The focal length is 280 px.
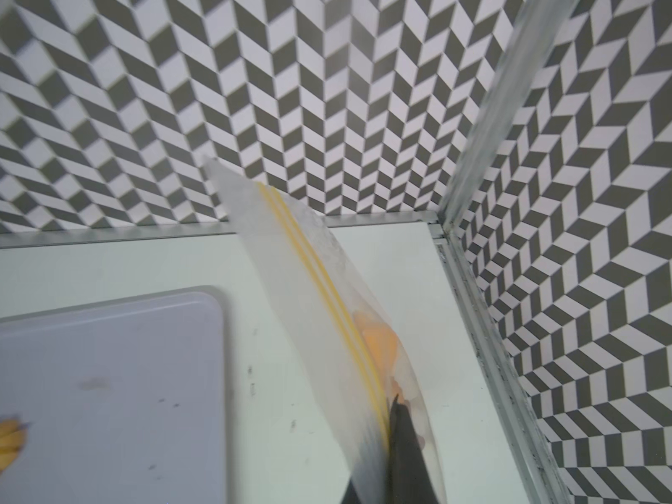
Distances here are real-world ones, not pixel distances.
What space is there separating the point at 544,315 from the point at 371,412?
332mm

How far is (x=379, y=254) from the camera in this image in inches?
15.91

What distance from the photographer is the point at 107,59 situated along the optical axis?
0.916 feet

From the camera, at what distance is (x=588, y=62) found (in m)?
0.229

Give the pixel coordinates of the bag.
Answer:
[307,269]

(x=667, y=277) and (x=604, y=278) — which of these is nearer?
(x=667, y=277)

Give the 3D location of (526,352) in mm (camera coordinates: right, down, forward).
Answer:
(250, 122, 341)

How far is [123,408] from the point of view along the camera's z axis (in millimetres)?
281

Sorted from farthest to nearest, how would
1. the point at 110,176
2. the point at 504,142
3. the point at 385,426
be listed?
the point at 110,176 > the point at 504,142 > the point at 385,426

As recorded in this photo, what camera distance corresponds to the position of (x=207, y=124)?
0.332 metres

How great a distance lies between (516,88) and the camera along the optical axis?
29.8 cm

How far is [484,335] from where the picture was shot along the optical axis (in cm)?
35.9

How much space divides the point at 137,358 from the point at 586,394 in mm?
467

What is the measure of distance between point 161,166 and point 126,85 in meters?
0.085

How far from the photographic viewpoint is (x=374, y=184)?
41.9 centimetres

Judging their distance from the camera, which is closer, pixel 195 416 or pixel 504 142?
pixel 195 416

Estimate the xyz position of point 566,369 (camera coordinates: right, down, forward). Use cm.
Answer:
(26.1, 12.4, 28.9)

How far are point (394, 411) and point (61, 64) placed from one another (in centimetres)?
37.6
